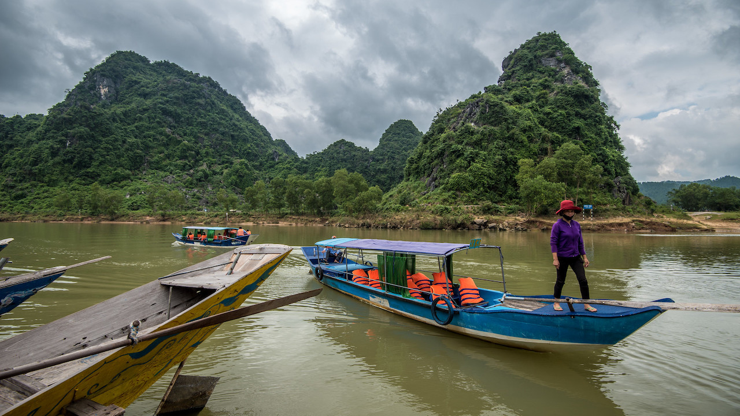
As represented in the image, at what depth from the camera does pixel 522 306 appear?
20.1 ft

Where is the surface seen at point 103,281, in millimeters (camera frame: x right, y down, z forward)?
(-9279, 2543, 11055)

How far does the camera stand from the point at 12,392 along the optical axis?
2607mm

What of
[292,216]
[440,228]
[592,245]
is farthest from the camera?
[292,216]

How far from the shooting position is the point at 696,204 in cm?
6200

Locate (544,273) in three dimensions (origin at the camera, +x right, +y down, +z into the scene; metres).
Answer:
(7.08, 2.65, 12.86)

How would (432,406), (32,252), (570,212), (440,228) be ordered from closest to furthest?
(432,406)
(570,212)
(32,252)
(440,228)

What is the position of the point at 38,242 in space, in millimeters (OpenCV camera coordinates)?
(-22003, 2321, 21094)

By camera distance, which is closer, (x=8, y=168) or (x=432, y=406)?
(x=432, y=406)

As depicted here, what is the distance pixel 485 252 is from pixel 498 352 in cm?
1494

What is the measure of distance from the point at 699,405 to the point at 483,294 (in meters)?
3.65

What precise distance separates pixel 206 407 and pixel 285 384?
1.07 metres

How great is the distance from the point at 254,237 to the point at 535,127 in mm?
51113

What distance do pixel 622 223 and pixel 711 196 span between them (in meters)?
44.2

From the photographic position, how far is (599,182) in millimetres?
43188

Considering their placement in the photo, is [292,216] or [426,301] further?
[292,216]

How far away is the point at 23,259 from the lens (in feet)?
47.9

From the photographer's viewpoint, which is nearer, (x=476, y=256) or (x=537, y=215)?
(x=476, y=256)

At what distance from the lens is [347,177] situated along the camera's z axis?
55.3 m

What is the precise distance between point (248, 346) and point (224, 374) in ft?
3.48

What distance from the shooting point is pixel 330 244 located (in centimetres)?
1067

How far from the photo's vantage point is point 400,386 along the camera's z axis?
4840mm

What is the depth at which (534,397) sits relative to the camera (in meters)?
4.48
